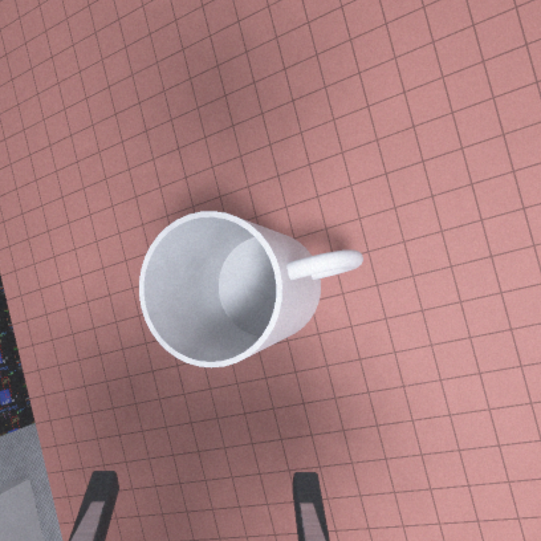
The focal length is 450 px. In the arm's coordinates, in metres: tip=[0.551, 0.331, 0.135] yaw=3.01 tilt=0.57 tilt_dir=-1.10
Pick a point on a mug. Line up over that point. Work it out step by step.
Mug: pixel (230, 287)
Spot straight below the gripper: (321, 362)
Error right in the image ≈ -0.072 m
Error up in the image ≈ 0.055 m
Image right, in the arm's axes = (cos(yaw), sin(yaw)) = (cos(3.01), sin(3.01)) = (-0.991, 0.131)
Image up, in the arm's axes = (-sin(yaw), cos(yaw)) = (-0.131, -0.991)
Move = error right · image right + error up · image up = -0.072 · (-0.991, 0.131) + 0.055 · (-0.131, -0.991) = (0.064, -0.064) m
New position = tip + move = (0.551, 0.331) + (0.064, -0.064) = (0.615, 0.267) m
Length of the move = √(0.064² + (-0.064)²) = 0.091 m
Already lined up (within 0.02 m)? 0.091 ≥ 0.02, so no
